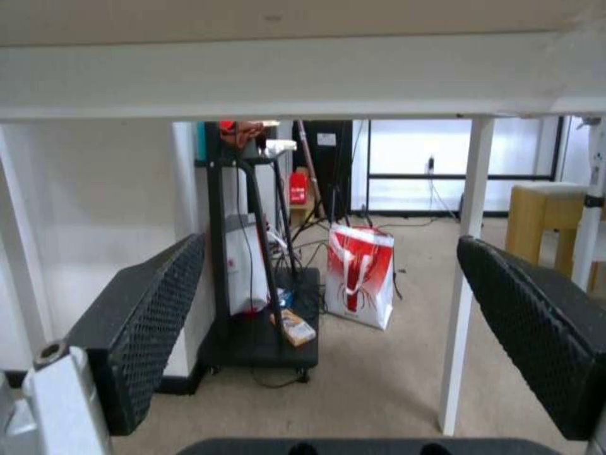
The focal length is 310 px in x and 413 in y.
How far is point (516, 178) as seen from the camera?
257.8cm

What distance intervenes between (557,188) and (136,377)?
2.085 m

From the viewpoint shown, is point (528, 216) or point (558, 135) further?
point (558, 135)

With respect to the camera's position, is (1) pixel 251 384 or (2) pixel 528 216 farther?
(2) pixel 528 216

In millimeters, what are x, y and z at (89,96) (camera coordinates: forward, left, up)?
(273, 194, 90)

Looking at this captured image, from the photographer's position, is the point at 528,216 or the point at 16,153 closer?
the point at 16,153

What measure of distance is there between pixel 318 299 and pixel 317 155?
1.607 meters

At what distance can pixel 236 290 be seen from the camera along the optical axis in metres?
1.159

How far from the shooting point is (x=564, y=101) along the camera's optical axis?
0.821 ft

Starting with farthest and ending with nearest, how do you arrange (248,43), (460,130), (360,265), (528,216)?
(460,130)
(528,216)
(360,265)
(248,43)

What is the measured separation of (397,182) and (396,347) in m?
1.886

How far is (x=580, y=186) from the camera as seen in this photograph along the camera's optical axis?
162.2 centimetres

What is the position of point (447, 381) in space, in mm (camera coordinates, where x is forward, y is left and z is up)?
(845, -395, -315)

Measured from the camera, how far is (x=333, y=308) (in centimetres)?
141.4

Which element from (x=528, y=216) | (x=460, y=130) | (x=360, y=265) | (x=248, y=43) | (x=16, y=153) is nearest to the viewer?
(x=248, y=43)

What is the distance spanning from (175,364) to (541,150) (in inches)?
125.18

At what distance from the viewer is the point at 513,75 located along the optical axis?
24.5 cm

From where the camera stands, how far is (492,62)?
244 mm

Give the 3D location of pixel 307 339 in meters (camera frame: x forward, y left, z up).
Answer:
(1.115, -0.008, -0.301)

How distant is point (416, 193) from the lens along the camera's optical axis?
293.3cm

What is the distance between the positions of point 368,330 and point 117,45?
125.0 centimetres

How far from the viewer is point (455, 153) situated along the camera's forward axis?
2834 mm

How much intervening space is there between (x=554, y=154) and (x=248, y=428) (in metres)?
2.895
